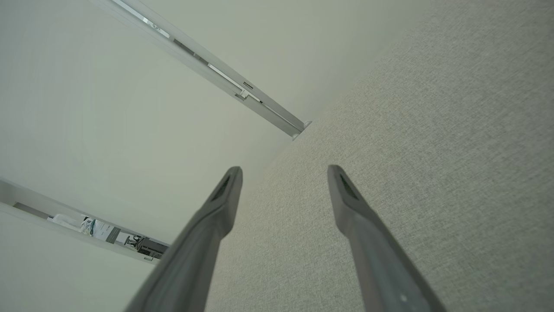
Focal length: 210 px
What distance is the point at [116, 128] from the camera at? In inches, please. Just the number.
31.8
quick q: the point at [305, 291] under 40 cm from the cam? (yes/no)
Yes
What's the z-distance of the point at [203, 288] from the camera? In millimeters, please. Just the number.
64
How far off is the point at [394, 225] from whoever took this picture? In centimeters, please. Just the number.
18.1
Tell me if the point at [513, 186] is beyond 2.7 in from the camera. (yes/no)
Yes
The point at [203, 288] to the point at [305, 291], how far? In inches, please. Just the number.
7.7
